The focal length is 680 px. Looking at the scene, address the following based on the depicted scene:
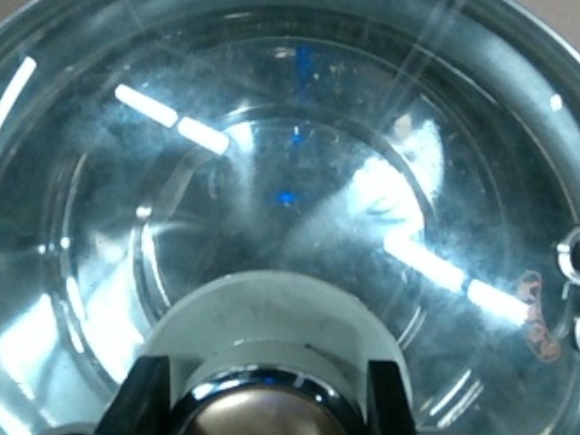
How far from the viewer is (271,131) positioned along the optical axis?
24.5 centimetres

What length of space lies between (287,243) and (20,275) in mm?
92

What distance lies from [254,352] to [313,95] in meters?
0.109

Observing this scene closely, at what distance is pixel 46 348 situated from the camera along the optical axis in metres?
0.236

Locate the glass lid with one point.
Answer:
[269, 208]

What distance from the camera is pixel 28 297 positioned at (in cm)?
23.0

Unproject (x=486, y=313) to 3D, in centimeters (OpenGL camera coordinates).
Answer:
(6.7, -3.2, -23.2)

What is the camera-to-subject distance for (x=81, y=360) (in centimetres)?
24.1

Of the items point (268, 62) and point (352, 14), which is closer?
point (352, 14)

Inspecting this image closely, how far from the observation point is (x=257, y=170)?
0.251 m

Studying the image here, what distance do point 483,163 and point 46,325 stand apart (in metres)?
0.156

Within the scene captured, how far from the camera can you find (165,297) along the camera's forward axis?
250mm

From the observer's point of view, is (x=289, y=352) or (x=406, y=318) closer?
(x=289, y=352)

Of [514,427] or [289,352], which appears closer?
[289,352]

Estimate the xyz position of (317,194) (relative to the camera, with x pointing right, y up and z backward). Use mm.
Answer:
(10, 9, -249)

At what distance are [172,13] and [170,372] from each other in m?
0.102

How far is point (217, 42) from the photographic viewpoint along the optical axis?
20.7 cm

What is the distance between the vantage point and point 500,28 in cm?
18.6
